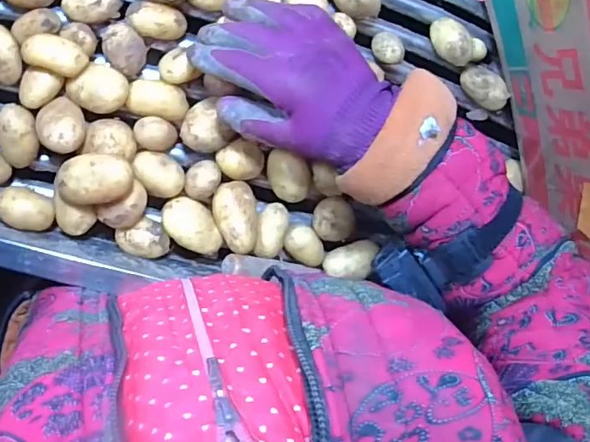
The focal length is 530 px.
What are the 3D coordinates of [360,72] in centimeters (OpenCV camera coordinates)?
(5.0, -10.1, 35.4)

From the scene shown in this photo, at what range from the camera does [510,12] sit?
0.405 meters

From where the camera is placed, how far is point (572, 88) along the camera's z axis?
35.1 cm

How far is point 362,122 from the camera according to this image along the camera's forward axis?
0.339 m

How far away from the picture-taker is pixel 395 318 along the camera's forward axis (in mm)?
273

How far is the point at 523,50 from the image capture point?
1.328 feet

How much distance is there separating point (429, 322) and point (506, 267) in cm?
11.2

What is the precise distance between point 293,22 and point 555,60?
21.2cm

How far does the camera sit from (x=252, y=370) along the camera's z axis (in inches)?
9.10

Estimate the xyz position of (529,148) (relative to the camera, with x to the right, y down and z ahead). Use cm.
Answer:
(22.8, -6.4, 45.6)

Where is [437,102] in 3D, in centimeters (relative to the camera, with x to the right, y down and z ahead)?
(9.8, -7.5, 33.2)

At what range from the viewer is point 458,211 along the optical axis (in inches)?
13.37

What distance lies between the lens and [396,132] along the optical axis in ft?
1.057

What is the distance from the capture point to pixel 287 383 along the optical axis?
0.764 feet
